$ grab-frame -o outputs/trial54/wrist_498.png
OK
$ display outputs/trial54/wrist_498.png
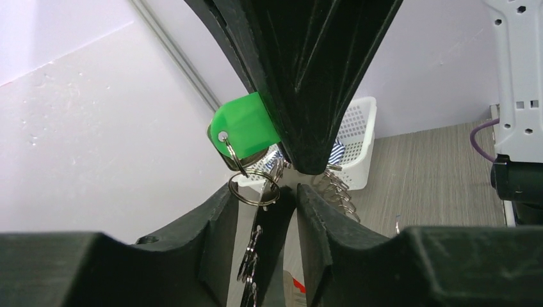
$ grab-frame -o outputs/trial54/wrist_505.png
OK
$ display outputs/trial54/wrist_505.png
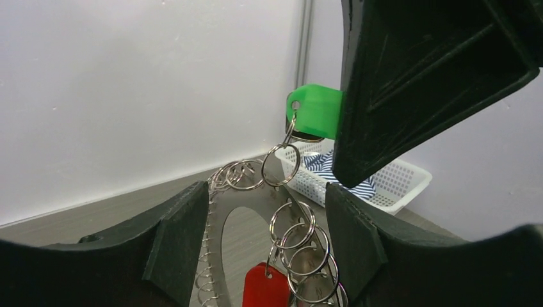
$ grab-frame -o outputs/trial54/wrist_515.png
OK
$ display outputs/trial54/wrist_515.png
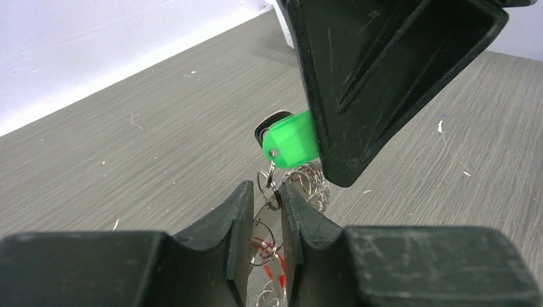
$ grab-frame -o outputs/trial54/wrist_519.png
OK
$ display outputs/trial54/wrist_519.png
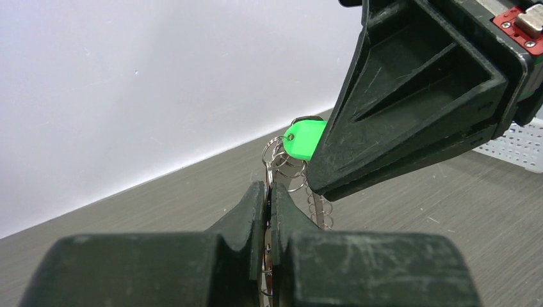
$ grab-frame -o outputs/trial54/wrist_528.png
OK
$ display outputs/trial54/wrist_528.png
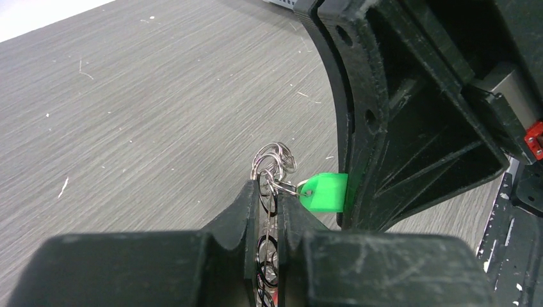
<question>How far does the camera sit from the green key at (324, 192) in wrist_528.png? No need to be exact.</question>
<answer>5 inches from the camera.</answer>
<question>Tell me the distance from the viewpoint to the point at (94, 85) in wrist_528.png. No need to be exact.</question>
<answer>15 inches, roughly.</answer>
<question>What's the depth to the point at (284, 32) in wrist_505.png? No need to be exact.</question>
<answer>About 34 inches.</answer>
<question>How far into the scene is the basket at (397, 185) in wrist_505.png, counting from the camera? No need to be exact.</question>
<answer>It's roughly 30 inches from the lens.</answer>
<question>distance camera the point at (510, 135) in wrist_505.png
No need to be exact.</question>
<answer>Approximately 22 inches.</answer>
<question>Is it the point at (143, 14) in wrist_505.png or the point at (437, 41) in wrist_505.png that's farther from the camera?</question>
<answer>The point at (143, 14) in wrist_505.png is further away.</answer>
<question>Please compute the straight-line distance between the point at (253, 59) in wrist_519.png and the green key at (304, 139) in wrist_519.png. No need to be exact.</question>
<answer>Roughly 23 inches in a straight line.</answer>
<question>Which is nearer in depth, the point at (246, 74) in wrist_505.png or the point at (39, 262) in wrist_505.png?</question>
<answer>It looks like the point at (39, 262) in wrist_505.png is nearer.</answer>
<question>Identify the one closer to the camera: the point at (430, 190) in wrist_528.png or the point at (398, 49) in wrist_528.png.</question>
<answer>Looks like the point at (398, 49) in wrist_528.png.</answer>
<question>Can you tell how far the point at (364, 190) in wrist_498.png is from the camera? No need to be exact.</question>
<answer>Maybe 24 inches.</answer>
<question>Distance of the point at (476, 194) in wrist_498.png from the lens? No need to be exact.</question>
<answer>Around 18 inches.</answer>
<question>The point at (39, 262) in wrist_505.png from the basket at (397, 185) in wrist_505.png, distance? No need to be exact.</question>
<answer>~32 inches</answer>
